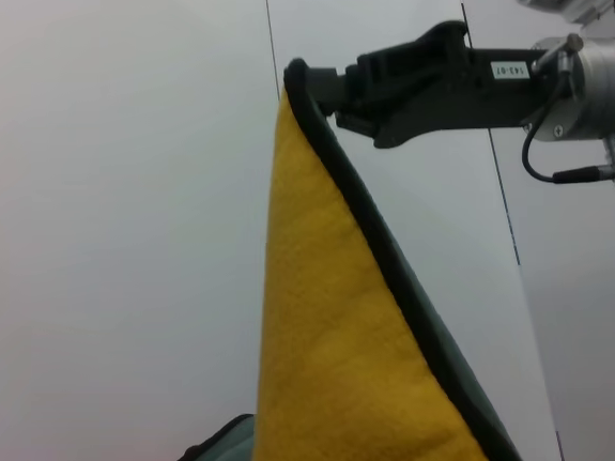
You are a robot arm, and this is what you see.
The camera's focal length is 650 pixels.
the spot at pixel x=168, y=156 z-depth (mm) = 585
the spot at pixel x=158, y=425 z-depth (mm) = 509
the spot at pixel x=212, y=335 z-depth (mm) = 559
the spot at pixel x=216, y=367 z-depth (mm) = 554
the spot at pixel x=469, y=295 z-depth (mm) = 793
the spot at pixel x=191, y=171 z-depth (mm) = 596
